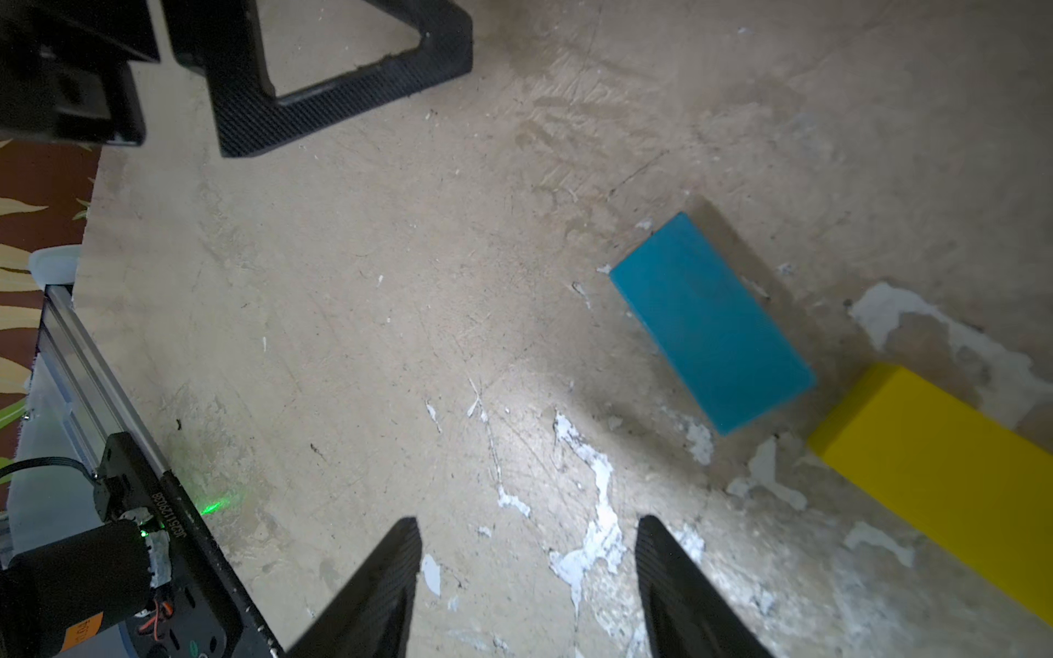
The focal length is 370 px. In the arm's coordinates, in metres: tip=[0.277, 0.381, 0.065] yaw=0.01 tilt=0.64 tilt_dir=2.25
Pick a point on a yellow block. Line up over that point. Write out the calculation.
Yellow block: at (940, 472)
Where the gripper would land: (584, 471)
Gap right in the picture ≈ 0.094 m
Gap up in the picture ≈ 0.019 m
Picture right, in the arm's axes = (cos(yaw), sin(yaw)) = (cos(0.01), sin(0.01)) = (1.000, 0.010)
Picture up, in the arm's axes = (-sin(yaw), cos(yaw)) = (-0.010, 1.000)
Move = gap right × picture right + gap up × picture up = 0.094 × (1.000, 0.010) + 0.019 × (-0.010, 1.000) = (0.094, 0.020) m
Goal = tip + move = (0.277, 0.381) + (0.094, 0.020) = (0.371, 0.401) m
Length of the move = √(0.094² + 0.020²) = 0.096 m
Lined up to begin with (within 0.02 m)? 0.096 ≥ 0.02, so no
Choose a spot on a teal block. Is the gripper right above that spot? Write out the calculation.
Teal block: at (712, 325)
Where the gripper would land: (584, 471)
Gap right in the picture ≈ 0.044 m
Gap up in the picture ≈ 0.053 m
Picture right, in the arm's axes = (cos(yaw), sin(yaw)) = (cos(0.01), sin(0.01)) = (1.000, 0.010)
Picture up, in the arm's axes = (-sin(yaw), cos(yaw)) = (-0.010, 1.000)
Move = gap right × picture right + gap up × picture up = 0.044 × (1.000, 0.010) + 0.053 × (-0.010, 1.000) = (0.043, 0.053) m
Goal = tip + move = (0.277, 0.381) + (0.043, 0.053) = (0.320, 0.434) m
Length of the move = √(0.043² + 0.053²) = 0.068 m
Lined up (within 0.02 m)? 0.068 ≥ 0.02, so no
